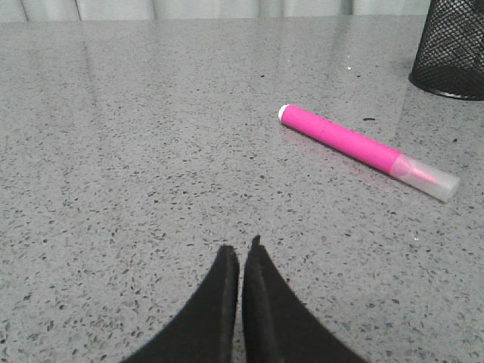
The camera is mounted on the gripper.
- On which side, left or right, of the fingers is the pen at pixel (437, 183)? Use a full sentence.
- Relative to the gripper, the pen at pixel (437, 183) is on the right.
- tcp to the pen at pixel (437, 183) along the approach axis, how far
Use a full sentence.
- Moving straight along its axis, the tool tip reaches the level of the pen at pixel (437, 183) after 0.103 m.
